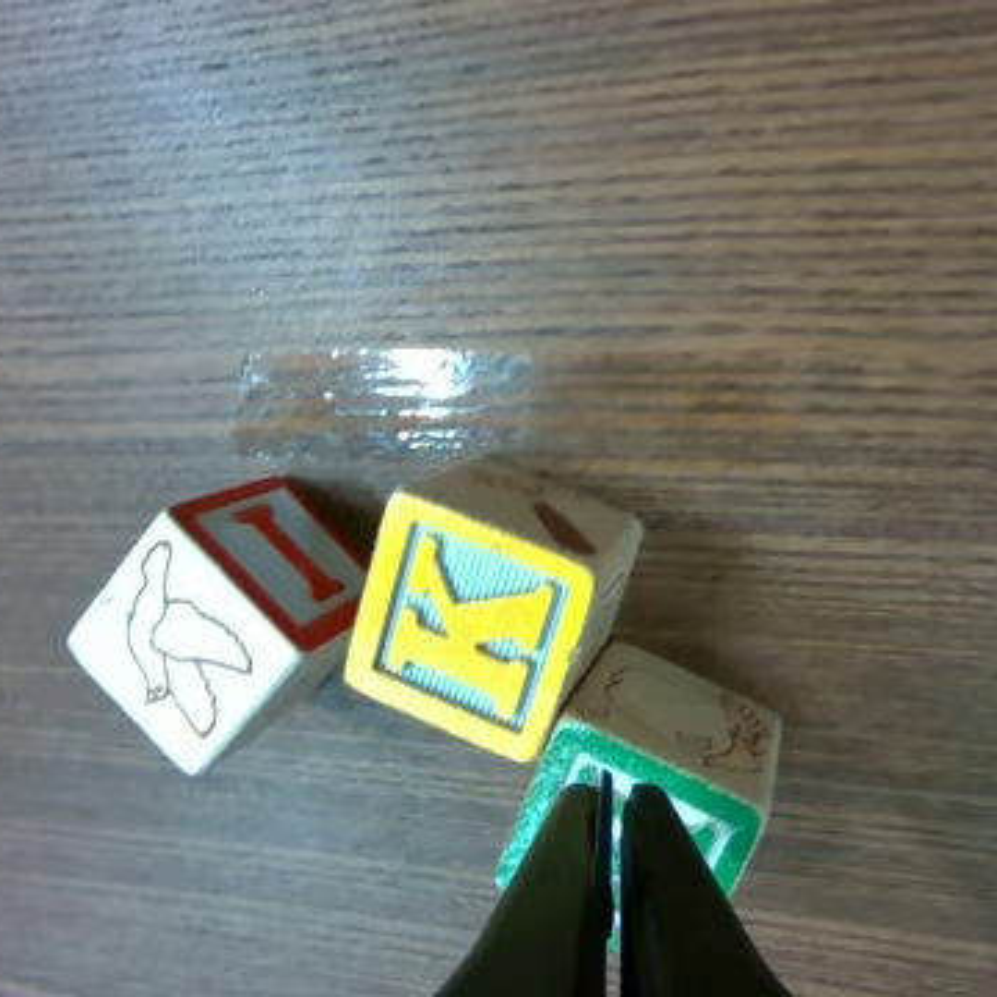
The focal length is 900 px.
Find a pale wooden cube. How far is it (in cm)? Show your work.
Location: (214, 632)
Edges: (127, 711), (319, 519)
Span in pixels = √((319 − 127)² + (711 − 519)²) = 272 px
Physical span ≈ 4.0 cm
Depth = focal length × physical span ÷ span in pixels = 900 × 4.0 ÷ 272 = 13.2 cm
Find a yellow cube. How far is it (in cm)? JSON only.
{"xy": [502, 558], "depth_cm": 11.5}
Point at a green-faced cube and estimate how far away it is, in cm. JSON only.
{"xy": [657, 729], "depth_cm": 12.1}
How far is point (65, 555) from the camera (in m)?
0.17
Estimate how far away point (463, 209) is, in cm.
13.8
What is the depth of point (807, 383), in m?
0.13
